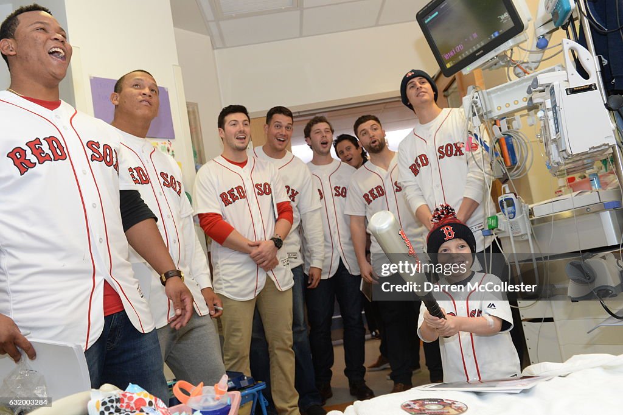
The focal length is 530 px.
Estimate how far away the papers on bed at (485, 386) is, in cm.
114.6
